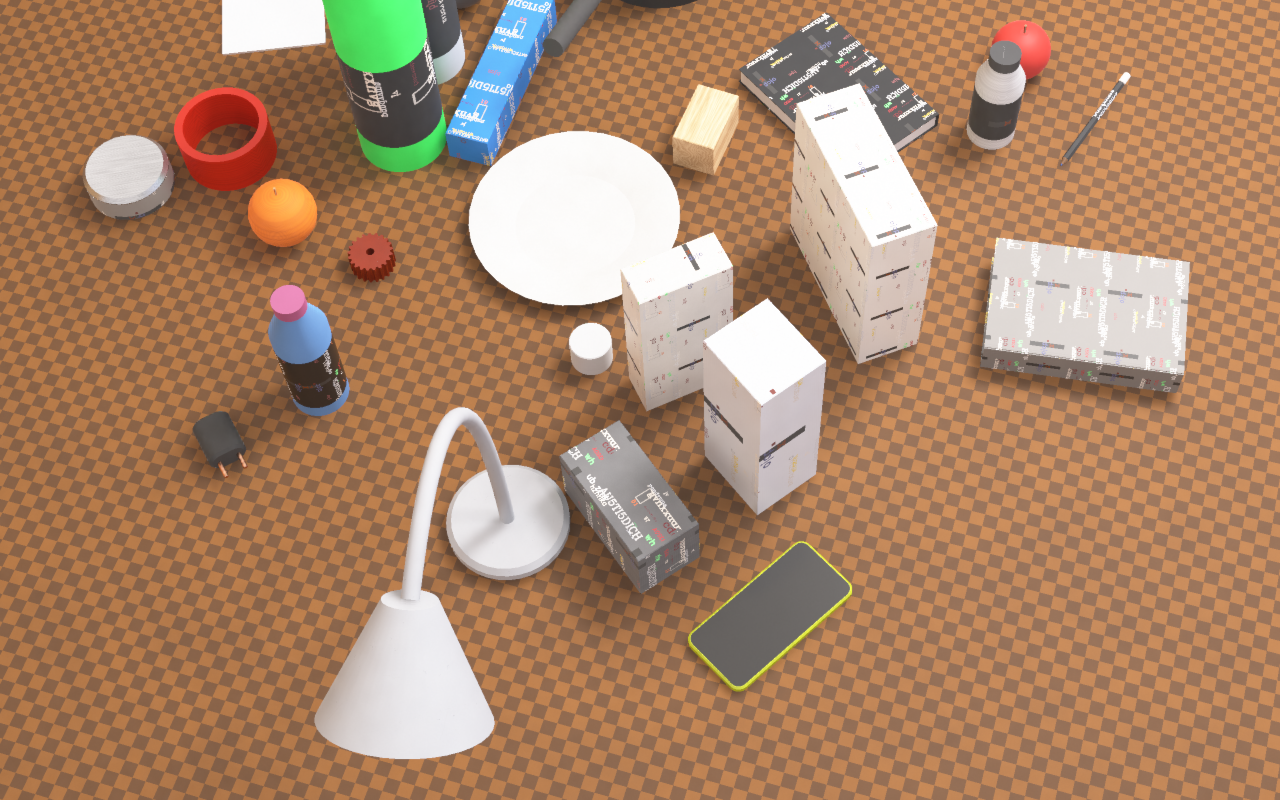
(1) Report the depth value at the box at x=500, y=80. Give it in meters. Answer in a sentence.
Solution: It's about 1.93 meters away.
(2) Estimate the real-world distance between the gear at x=371, y=257 and the box at x=500, y=80. Give it in meters. Answer in a sentence.
Solution: That's roughly 0.23 meters.
(3) Is it more than 3 meters from the camera to the bottle at x=306, y=353? (Y/N)
Solution: N
(4) How far away from the viewer does the block at x=705, y=129 sit (meters)? Tell me briefly.
Solution: Roughly 1.88 meters.
(5) How far do you reckon the block at x=705, y=129 is from the bottle at x=306, y=353 (meters)? Answer in a sentence.
Solution: My estimate is 0.46 meters.
